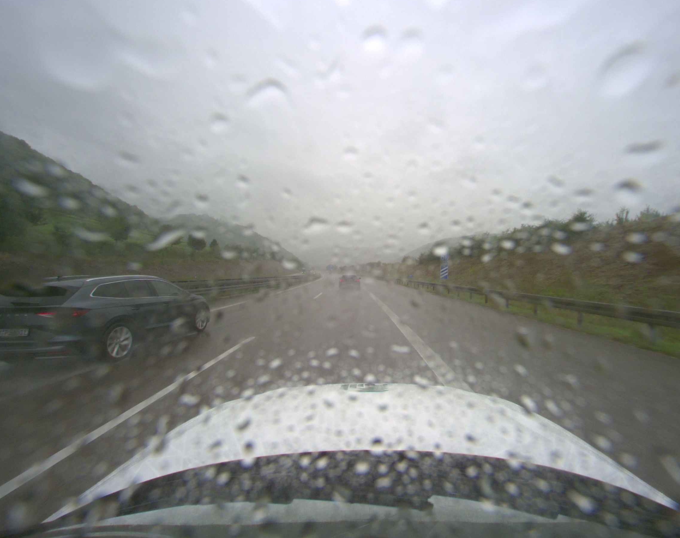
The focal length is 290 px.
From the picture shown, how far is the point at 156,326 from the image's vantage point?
682 cm

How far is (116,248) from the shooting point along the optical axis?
51.0 m

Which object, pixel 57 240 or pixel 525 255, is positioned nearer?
pixel 525 255

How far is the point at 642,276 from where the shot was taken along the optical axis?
34.8 feet

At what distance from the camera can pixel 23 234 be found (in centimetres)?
3404

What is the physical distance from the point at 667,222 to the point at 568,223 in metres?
6.46

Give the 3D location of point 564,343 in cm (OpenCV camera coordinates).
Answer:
(462, 151, 561)

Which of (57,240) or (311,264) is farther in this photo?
(311,264)

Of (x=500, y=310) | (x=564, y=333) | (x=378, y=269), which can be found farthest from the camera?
(x=378, y=269)

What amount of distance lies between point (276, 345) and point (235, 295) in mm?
18127

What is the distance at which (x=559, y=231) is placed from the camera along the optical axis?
835 inches

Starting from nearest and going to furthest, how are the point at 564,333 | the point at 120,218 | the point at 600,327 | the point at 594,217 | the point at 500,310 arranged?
the point at 564,333
the point at 600,327
the point at 500,310
the point at 594,217
the point at 120,218

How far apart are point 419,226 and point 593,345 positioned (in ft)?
66.4

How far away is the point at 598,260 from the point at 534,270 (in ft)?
14.2

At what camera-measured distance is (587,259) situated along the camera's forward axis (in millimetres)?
15535

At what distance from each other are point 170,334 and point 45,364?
8.72 ft

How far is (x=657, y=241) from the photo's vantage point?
12713 millimetres

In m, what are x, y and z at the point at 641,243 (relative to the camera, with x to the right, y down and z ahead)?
(14.94, -1.22, 13.34)

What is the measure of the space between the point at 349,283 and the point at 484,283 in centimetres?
1068

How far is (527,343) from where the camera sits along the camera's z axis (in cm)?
581

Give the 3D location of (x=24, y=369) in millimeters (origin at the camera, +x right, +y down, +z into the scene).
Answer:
(-4160, 1320, 4164)

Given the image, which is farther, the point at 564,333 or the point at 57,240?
the point at 57,240

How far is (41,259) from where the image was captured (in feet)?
121
